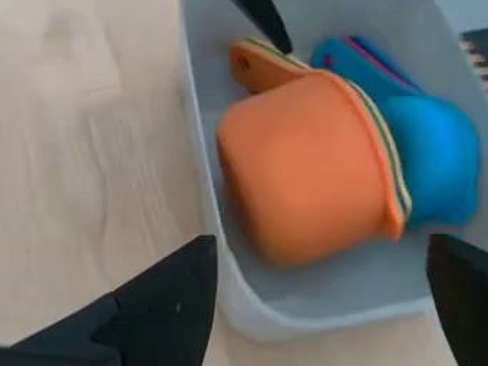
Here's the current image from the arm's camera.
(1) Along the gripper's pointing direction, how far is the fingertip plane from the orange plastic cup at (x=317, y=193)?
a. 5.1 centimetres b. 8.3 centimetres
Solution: b. 8.3 centimetres
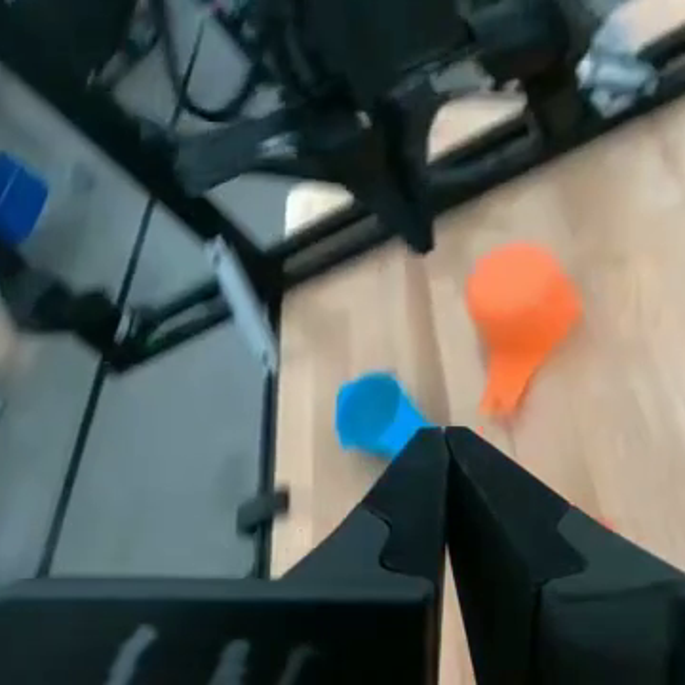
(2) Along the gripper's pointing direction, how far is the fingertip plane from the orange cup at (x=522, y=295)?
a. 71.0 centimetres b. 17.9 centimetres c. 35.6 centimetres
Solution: c. 35.6 centimetres
